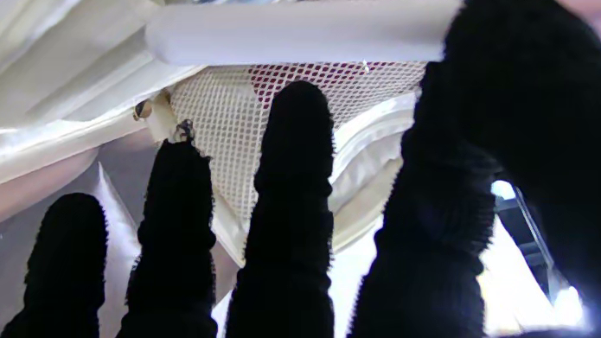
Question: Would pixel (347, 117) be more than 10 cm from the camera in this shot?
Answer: Yes

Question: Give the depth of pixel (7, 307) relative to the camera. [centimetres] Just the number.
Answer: 38.0

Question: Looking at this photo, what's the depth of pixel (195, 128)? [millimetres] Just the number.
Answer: 235

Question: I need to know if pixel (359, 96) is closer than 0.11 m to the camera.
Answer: No

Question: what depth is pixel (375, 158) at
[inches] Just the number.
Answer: 10.3

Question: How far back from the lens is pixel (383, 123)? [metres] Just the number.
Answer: 0.245

